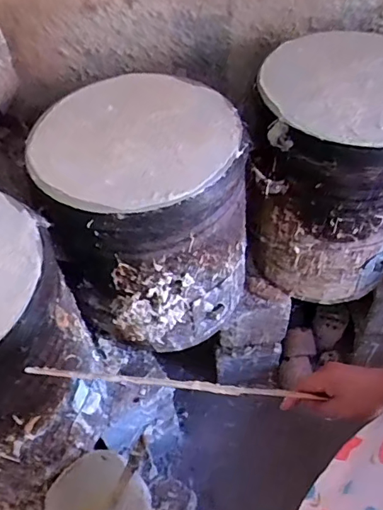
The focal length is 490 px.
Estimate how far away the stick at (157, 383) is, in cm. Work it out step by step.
Edges: (24, 368), (327, 399)
Real span ≈ 33.8 cm
Apparent span = √((327 − 24)² + (399 − 368)²) = 305 px
Distance from the camera = focal length × real span / apparent span = 490 × 33.8 / 305 = 54.3 cm
